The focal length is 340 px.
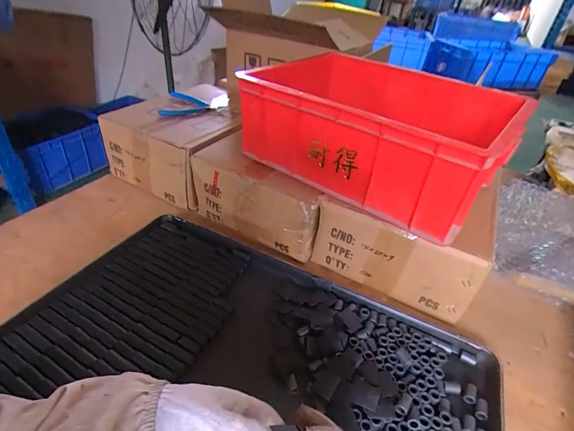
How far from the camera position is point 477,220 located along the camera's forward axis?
1.647 ft

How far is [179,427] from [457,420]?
0.32 meters

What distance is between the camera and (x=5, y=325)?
1.466 ft

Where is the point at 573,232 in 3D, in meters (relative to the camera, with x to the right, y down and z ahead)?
(0.509, 0.030, 0.598)

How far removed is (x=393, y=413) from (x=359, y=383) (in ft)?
0.15

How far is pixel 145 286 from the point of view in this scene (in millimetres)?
513

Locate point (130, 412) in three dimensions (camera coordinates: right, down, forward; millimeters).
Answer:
(-134, 168, 288)

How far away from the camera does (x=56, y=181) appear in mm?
1990

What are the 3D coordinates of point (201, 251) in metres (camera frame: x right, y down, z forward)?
(-0.151, 0.063, 0.590)

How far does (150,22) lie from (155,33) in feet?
0.27

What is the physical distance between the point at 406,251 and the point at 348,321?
13.2 cm

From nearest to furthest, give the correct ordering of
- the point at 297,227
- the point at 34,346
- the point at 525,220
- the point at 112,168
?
the point at 34,346 < the point at 297,227 < the point at 525,220 < the point at 112,168

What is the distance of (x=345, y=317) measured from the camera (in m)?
0.49

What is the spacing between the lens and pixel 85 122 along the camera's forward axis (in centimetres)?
202.3

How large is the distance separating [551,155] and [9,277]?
3.505ft

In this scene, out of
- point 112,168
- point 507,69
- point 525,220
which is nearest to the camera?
point 525,220

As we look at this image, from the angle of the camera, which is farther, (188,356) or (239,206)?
(239,206)

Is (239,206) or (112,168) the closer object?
(239,206)

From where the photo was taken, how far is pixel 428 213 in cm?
44.6

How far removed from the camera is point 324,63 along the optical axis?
66.6 centimetres

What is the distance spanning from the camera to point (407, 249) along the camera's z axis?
48.6cm

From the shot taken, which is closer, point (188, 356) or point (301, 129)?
point (188, 356)

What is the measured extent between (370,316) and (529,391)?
0.22 m
